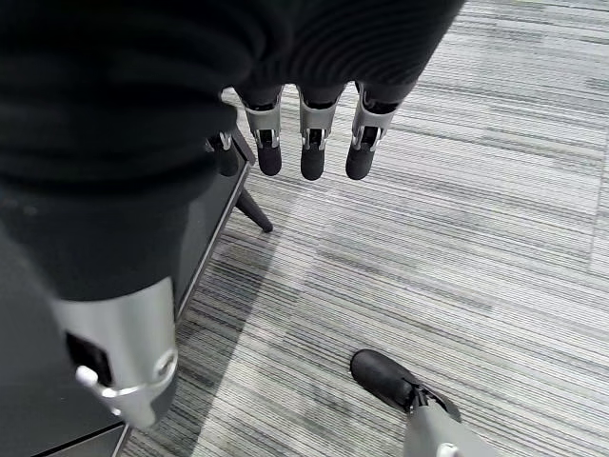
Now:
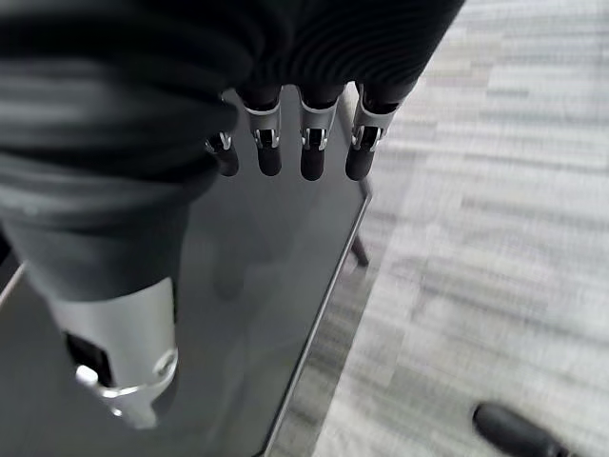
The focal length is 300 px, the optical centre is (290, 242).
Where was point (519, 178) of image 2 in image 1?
[408, 146]
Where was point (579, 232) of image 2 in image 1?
[451, 198]
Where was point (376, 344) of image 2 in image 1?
[273, 305]
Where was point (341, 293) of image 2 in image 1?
[244, 259]
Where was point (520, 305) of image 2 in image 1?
[396, 264]
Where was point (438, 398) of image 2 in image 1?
[322, 350]
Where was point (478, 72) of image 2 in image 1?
hidden
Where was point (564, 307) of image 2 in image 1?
[431, 265]
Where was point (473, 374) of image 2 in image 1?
[352, 327]
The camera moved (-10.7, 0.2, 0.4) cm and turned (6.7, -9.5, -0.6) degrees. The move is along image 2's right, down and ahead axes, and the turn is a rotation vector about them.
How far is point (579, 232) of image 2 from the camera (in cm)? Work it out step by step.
Match in image 1: (451, 198)
Lens distortion: small
Without the rotation = (451, 198) rotated by (-6.7, 9.5, 0.6) degrees = (520, 233)
Parallax in x = 520 − 579 = -59 px
Pixels from centre = 520 − 290 = 230 px
Depth = (focal length × move right − pixels from centre × move ahead) / parallax = (300 × (-10.7) − 230 × 0.4) / (-59) = (-3210 − 92) / (-59) = -3302 / (-59) = 56.0 cm
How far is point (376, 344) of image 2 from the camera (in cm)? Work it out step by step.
Match in image 1: (273, 305)
Lens distortion: small
Without the rotation = (273, 305) rotated by (-6.7, 9.5, 0.6) degrees = (322, 343)
Parallax in x = 322 − 376 = -54 px
Pixels from centre = 322 − 290 = 32 px
Depth = (focal length × move right − pixels from centre × move ahead) / parallax = (300 × (-10.7) − 32 × 0.4) / (-54) = (-3210 − 12.8) / (-54) = -3222.8 / (-54) = 59.7 cm
